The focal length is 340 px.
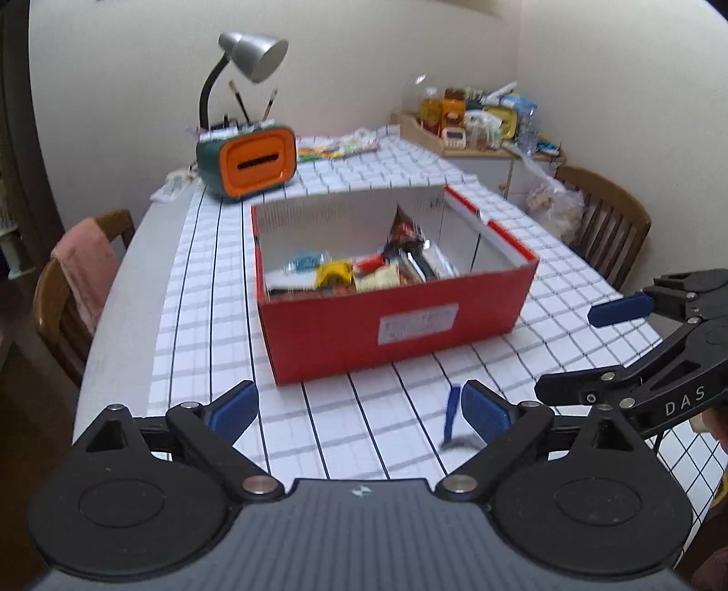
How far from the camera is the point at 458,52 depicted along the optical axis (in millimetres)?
1009

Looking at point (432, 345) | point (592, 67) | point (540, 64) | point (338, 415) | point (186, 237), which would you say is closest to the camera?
point (338, 415)

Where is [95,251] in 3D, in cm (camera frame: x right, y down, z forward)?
(-59.0, -11.4, 58.5)

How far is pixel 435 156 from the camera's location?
0.928 metres

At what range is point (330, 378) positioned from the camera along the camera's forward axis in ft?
1.120

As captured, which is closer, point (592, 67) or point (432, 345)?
point (432, 345)

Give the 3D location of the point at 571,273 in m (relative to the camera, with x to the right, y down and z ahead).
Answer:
(0.359, -0.049, 0.499)

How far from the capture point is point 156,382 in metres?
0.323

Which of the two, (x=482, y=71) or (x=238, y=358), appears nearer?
(x=238, y=358)

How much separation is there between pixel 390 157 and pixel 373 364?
74.8cm

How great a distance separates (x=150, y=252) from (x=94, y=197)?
0.699 metres

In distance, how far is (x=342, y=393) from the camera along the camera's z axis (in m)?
0.328

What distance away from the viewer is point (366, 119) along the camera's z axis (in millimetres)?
1087

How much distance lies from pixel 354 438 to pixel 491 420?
0.207m

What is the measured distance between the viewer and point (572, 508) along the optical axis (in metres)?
0.045

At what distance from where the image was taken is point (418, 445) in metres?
0.285

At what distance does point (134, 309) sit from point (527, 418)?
500 mm

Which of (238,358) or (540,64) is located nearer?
(238,358)

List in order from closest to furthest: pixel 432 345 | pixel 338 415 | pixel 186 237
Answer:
pixel 338 415
pixel 432 345
pixel 186 237

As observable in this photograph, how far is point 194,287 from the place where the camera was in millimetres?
452

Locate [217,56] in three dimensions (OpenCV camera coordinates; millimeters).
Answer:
(-442, -764, 782)

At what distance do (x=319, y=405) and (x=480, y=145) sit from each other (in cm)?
100.7

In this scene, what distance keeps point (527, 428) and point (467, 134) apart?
1103mm
